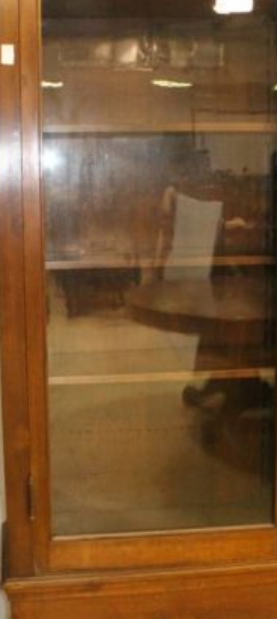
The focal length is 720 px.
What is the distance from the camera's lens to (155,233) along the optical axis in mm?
1464

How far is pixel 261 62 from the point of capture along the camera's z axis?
1.41 meters

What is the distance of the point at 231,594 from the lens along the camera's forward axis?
1500 mm

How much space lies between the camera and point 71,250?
4.69ft

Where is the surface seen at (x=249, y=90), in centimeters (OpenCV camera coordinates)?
(22, -44, 143)

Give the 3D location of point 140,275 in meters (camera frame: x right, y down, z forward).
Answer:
(0.00, -0.07, 1.48)

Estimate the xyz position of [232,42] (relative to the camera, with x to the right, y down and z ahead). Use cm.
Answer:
(19, -54, 142)

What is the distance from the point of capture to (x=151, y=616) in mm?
1495

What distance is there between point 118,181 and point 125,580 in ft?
2.65

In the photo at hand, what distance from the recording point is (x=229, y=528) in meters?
1.49

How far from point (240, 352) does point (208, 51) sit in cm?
62

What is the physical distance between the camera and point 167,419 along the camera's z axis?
1563mm

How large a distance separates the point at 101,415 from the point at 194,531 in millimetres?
307

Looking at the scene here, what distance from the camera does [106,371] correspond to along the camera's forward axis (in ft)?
4.94

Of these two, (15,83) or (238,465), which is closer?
(15,83)

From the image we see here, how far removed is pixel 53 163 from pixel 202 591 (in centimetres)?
92

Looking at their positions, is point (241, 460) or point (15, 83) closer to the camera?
point (15, 83)

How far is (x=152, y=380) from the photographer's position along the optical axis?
5.01ft

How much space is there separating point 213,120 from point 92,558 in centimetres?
92

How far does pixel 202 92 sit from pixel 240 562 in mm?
969
